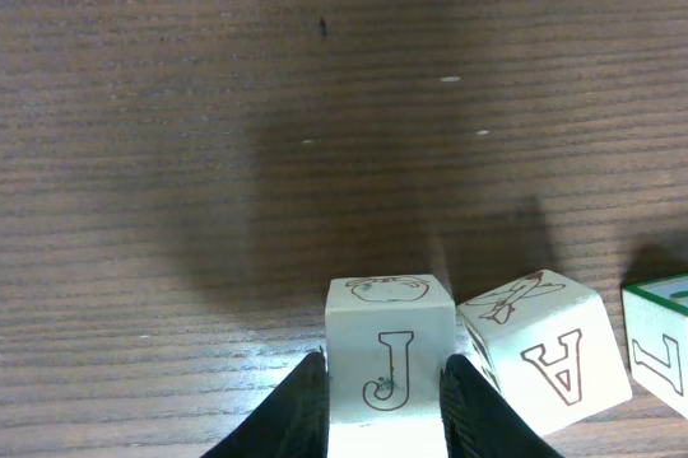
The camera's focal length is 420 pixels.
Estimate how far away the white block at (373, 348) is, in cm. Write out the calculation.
Actual size ≈ 2.8 cm
Edges: (328, 351), (454, 345)
Size in pixels = √((454 − 328)² + (351 − 345)²) = 126 px
Depth = focal length × actual size / size in pixels = 420 × 2.8 / 126 = 9.3 cm
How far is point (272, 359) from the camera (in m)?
0.124
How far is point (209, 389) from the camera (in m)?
0.124
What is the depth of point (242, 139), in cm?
11.6
